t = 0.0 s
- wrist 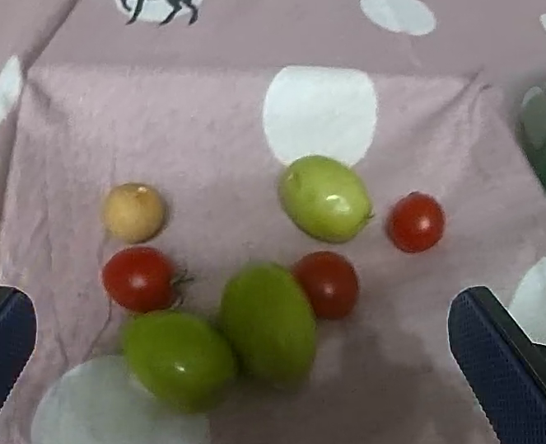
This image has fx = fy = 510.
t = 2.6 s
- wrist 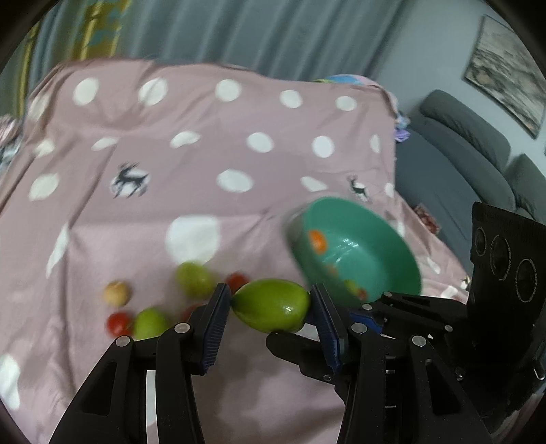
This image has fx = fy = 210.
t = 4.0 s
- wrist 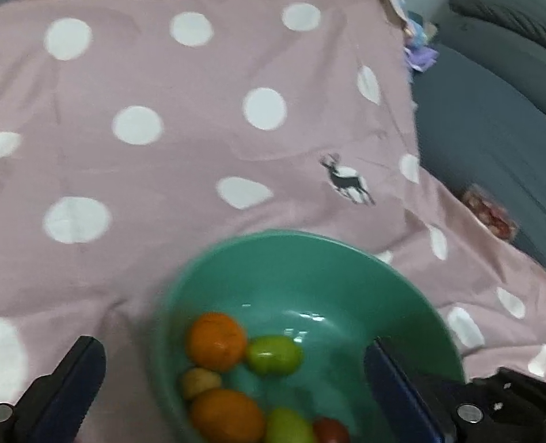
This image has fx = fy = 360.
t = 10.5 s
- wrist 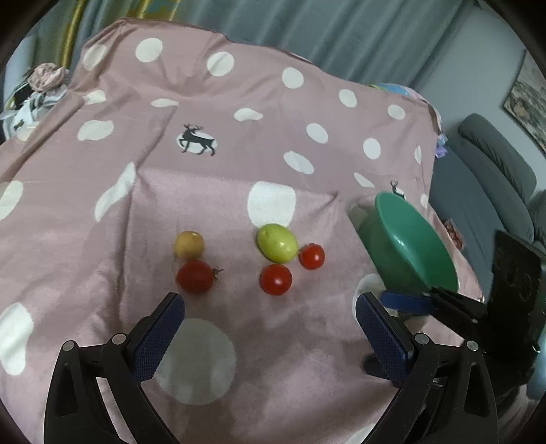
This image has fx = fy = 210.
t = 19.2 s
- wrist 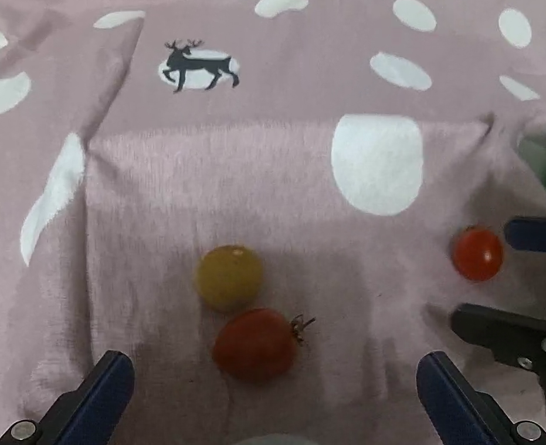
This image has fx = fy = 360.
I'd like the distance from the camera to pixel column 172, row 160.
~175 mm

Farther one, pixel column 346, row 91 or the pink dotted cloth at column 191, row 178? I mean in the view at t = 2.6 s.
pixel column 346, row 91

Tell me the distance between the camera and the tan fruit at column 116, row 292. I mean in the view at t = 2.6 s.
~159 mm

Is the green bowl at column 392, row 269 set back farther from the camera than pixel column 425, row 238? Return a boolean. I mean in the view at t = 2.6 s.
false

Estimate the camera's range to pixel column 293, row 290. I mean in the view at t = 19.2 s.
~161 mm

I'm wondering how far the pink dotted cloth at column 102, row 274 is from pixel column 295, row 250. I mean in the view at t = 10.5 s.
~177 mm

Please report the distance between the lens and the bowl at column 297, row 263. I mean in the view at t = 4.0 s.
~282 mm

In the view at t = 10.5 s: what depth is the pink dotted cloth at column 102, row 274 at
~111 mm

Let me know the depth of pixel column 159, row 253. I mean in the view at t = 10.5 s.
~167 mm

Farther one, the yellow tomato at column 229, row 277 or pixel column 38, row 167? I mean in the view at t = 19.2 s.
pixel column 38, row 167

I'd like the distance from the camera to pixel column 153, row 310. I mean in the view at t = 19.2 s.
~138 mm

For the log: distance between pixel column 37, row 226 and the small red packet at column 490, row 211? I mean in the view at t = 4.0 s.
~676 mm

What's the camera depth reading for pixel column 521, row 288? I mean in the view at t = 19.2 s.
~164 mm

